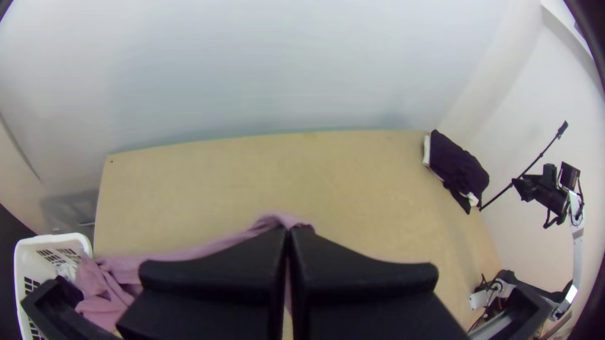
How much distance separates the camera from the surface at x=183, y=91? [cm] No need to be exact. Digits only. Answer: 45
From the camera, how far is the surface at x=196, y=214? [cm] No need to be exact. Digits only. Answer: 42
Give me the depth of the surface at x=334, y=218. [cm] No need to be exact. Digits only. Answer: 48
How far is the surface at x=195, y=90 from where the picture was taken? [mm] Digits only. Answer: 456
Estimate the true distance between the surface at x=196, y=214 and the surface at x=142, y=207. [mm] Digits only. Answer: 131
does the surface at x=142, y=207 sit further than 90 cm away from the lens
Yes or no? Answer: No.
